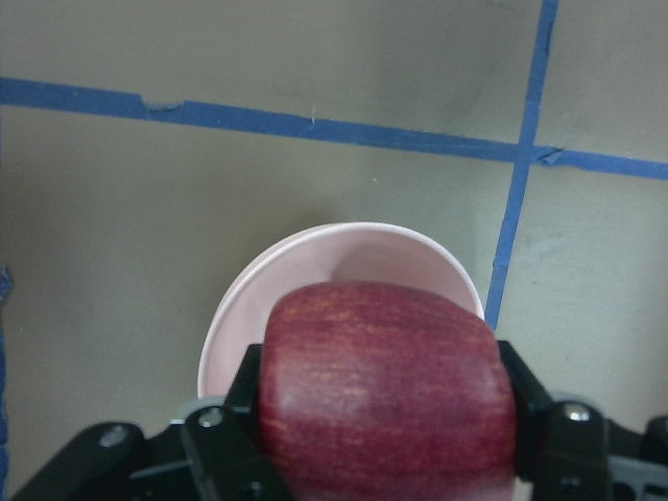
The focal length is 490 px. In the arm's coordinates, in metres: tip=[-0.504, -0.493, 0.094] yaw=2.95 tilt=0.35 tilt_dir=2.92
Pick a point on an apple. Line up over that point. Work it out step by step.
Apple: at (388, 404)
Where the gripper would land: (377, 367)
Error right in the picture ≈ -0.013 m, ignoring height (the point only appears right of the landing spot because of the viewpoint)
Error up in the picture ≈ 0.011 m, ignoring height (the point only appears below the landing spot because of the viewpoint)
Picture right, in the arm's axes = (cos(yaw), sin(yaw)) = (cos(2.95), sin(2.95)) = (-0.982, 0.190)
Picture up, in the arm's axes = (-sin(yaw), cos(yaw)) = (-0.190, -0.982)
Move = error right × picture right + error up × picture up = -0.013 × (-0.982, 0.190) + 0.011 × (-0.190, -0.982) = (0.011, -0.013) m
New position = tip + move = (-0.504, -0.493) + (0.011, -0.013) = (-0.493, -0.506) m
Distance to move = √(0.011² + (-0.013)²) = 0.017 m
Lined up to begin with (within 0.02 m)? 0.017 < 0.02, so yes
